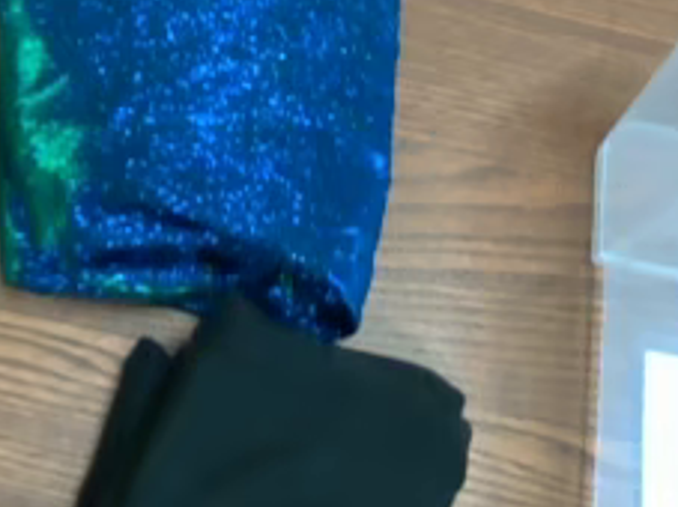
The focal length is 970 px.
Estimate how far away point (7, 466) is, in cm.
38.1
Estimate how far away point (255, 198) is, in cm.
35.8
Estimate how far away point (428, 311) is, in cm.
42.8
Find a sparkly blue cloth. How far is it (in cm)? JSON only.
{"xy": [195, 1], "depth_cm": 37.7}
